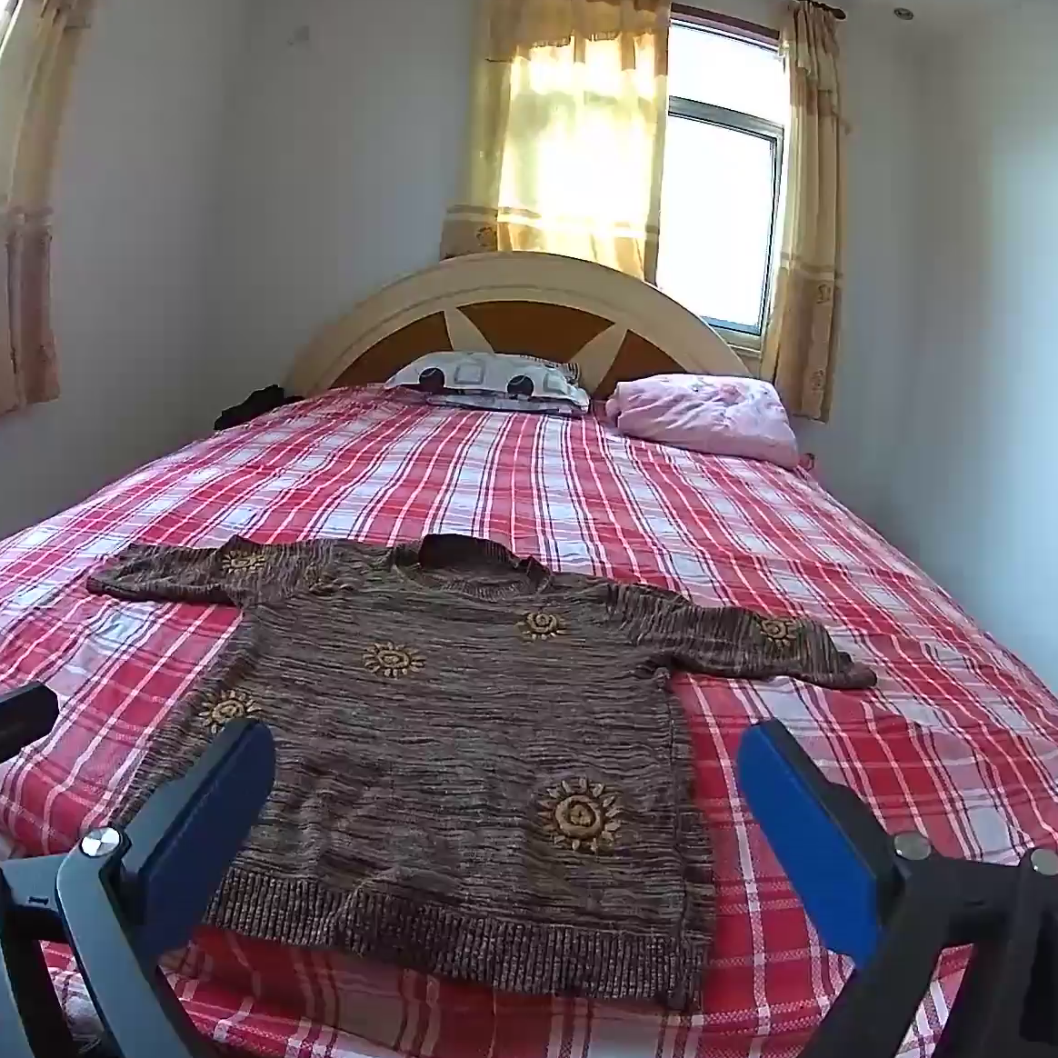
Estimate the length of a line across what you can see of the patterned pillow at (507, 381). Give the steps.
Actual size: about 58.7 cm
Edge pixels: (396, 373), (583, 388)
Size in pixels = sqrt((583 - 396)^2 + (388 - 373)^2) = 188 px
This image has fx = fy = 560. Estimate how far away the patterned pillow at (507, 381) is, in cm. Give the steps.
Depth = focal length * actual size / size in pixels = 560 * 58.7 / 188 = 174.9 cm
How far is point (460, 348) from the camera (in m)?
1.96
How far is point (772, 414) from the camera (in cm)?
155.3
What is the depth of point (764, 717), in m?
0.43
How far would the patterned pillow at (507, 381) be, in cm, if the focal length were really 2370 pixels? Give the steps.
Depth = focal length * actual size / size in pixels = 2370 * 58.7 / 188 = 740.0 cm
